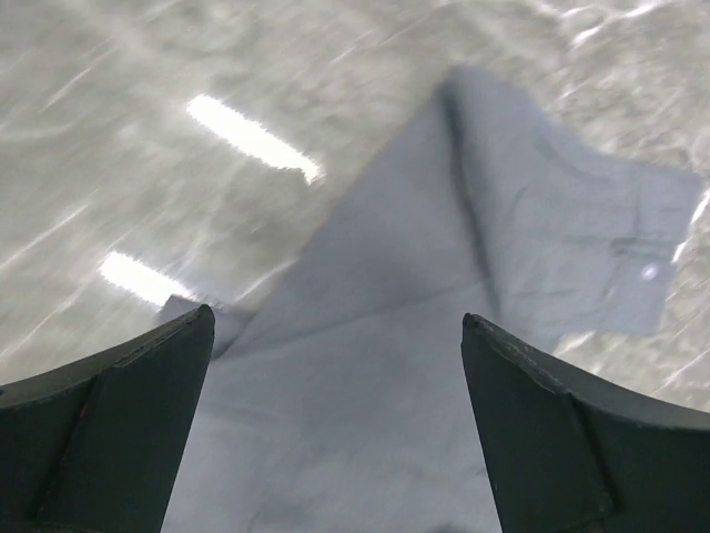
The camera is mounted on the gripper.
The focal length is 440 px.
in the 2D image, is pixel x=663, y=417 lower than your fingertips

Yes.

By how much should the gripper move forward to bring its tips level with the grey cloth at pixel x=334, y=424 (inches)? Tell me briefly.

0.7 in ahead.

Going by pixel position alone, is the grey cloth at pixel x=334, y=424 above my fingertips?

No.

